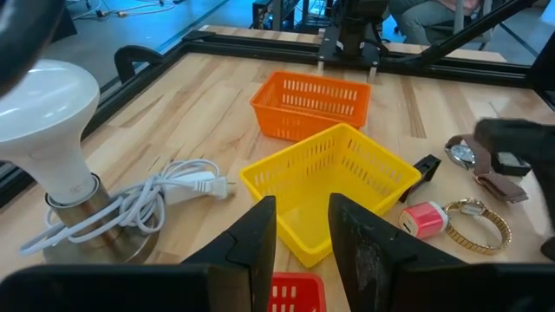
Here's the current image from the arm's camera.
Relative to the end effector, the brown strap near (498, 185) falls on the right.
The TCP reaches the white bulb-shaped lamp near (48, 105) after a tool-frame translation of 149 mm left, 29 mm up and 71 mm forward.
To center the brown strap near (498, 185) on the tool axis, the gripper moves 248 mm right and 86 mm down.
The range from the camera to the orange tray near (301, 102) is 465 mm.
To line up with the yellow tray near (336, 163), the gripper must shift right.
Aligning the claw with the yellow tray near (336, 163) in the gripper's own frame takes 62 mm right and 74 mm down.
